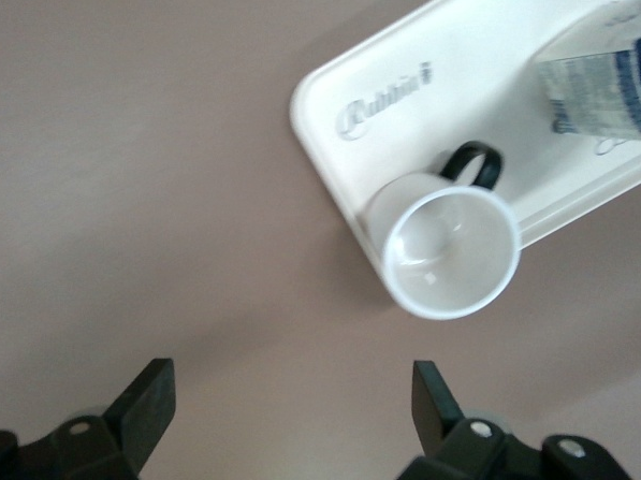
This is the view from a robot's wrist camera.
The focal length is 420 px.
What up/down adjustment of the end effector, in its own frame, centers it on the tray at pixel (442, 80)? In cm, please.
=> It's 16.5 centimeters up.
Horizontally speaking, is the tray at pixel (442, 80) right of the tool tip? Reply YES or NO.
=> YES
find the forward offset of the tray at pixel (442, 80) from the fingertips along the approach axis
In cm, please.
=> Around 18.5 centimeters to go.
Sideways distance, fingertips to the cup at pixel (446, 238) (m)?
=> Just about 0.124 meters to the right.
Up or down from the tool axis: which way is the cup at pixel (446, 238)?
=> It's up.
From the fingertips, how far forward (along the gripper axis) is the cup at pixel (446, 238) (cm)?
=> Around 21.2 centimeters forward.
